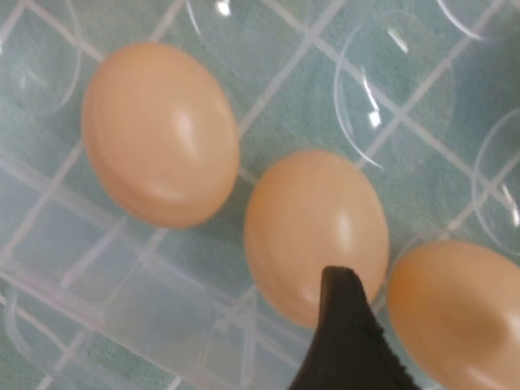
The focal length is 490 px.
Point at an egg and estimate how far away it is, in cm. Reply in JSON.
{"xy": [159, 123], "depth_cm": 12.8}
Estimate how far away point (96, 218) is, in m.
0.179
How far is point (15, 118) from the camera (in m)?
0.171
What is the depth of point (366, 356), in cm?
7.3
